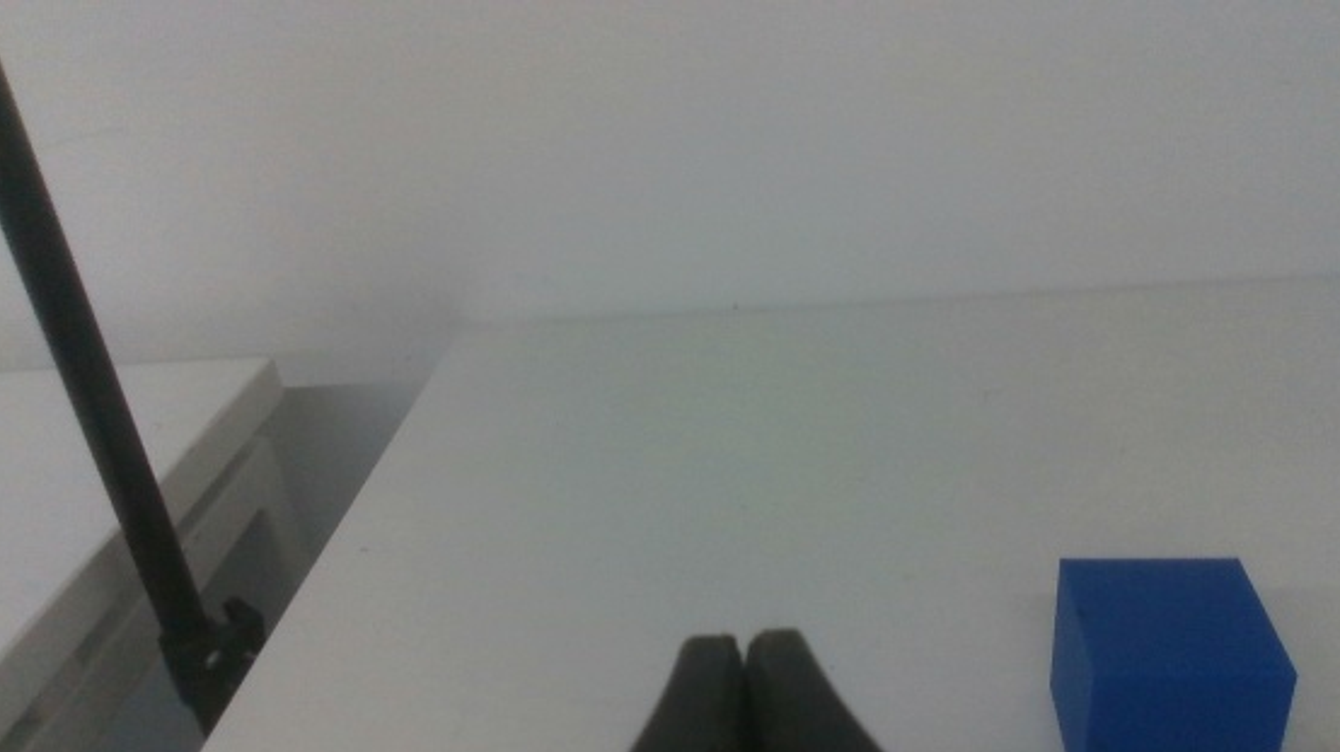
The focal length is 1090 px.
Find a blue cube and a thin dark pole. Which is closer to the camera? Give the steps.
Blue cube: at (1169, 685), depth ~ 28.1 cm
Thin dark pole: at (81, 363), depth ~ 40.4 cm
Compare the depths: 28.1 < 40.4
Closer to the camera: blue cube
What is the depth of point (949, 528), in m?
0.424
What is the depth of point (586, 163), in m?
0.591
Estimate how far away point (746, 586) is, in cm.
40.3
